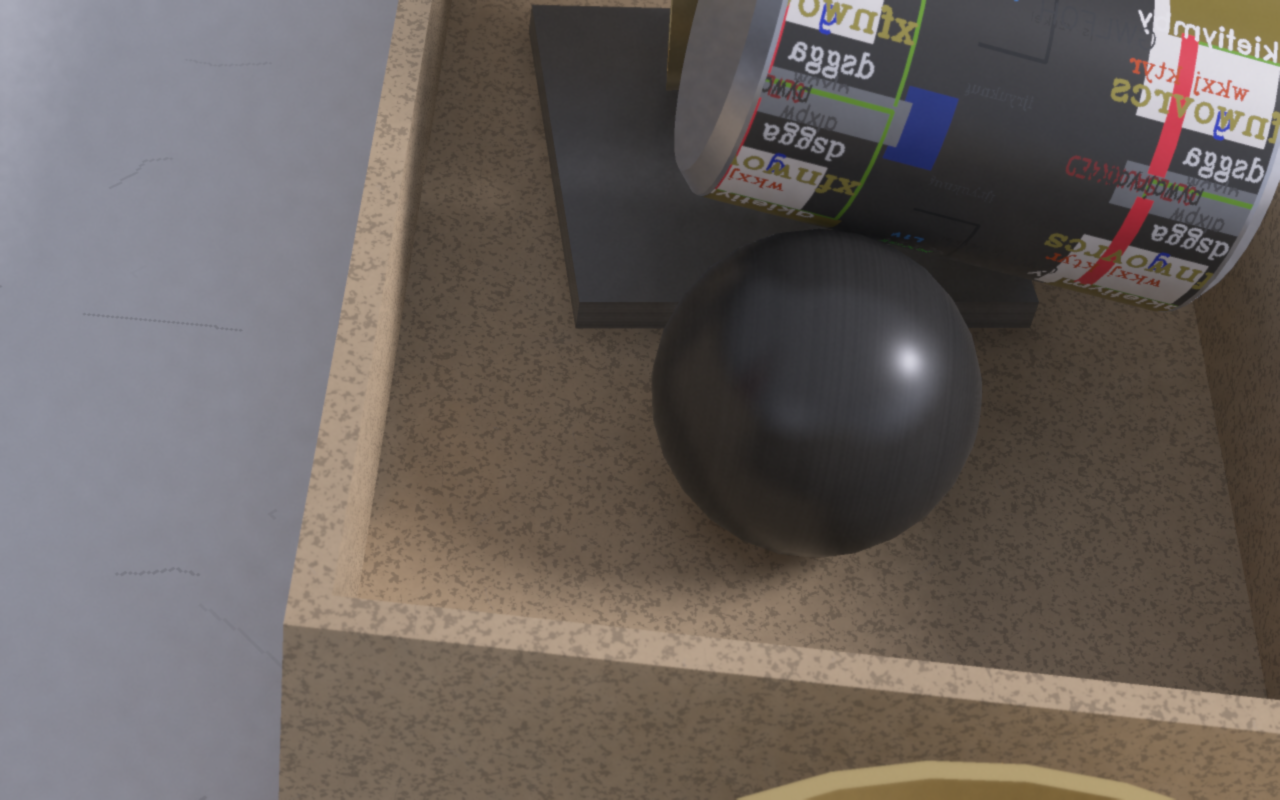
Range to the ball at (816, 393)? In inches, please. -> 16.9 in
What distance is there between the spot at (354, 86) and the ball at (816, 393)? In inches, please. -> 7.4 in
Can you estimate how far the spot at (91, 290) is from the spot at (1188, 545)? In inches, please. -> 9.7 in
